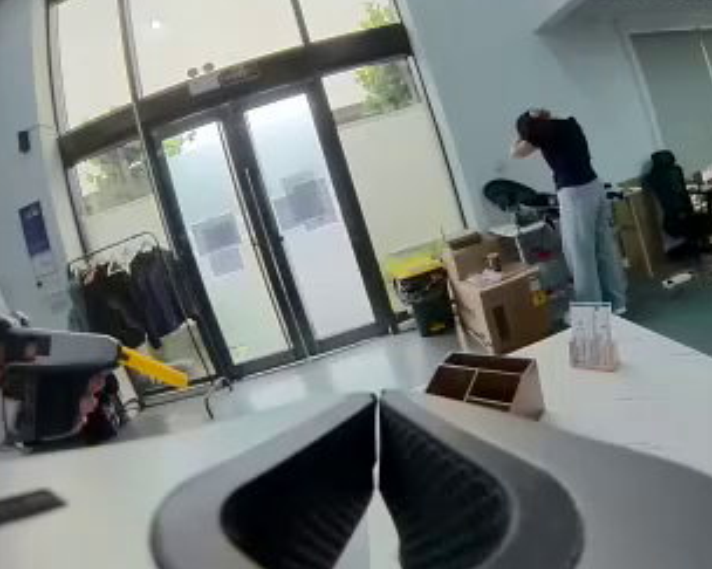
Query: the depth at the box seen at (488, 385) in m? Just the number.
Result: 0.65
